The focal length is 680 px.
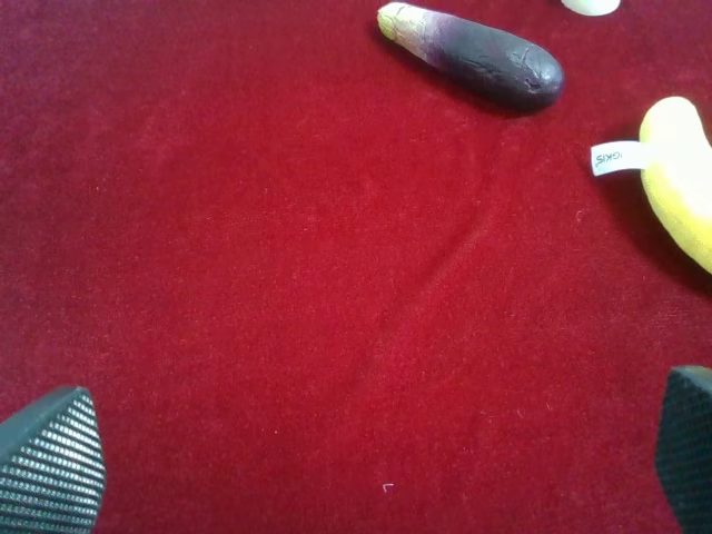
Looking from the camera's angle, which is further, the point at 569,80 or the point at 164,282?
the point at 569,80

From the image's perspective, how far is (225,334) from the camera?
39.7 cm

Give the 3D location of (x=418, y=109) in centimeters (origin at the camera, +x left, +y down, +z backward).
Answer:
(-4.3, -11.6, -49.5)

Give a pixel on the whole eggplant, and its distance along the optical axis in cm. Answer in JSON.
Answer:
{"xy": [475, 56], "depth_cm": 47.4}

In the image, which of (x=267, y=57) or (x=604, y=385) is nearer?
(x=604, y=385)

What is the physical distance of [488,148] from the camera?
47.7 cm

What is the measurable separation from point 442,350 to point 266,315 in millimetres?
106

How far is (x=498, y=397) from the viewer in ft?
1.247

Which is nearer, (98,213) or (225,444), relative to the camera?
(225,444)

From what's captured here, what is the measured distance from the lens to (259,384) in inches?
14.98

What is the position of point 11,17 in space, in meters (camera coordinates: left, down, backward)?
(0.274, -0.198, -0.539)

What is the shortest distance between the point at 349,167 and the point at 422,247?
0.263 ft

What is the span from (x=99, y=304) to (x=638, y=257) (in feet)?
1.089

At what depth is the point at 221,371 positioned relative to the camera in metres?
0.384

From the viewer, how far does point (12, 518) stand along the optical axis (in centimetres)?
9.3

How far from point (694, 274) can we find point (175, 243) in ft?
1.067

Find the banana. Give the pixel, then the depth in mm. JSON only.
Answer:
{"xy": [681, 178], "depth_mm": 426}

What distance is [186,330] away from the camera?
39.7 cm

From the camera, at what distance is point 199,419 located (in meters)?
0.369
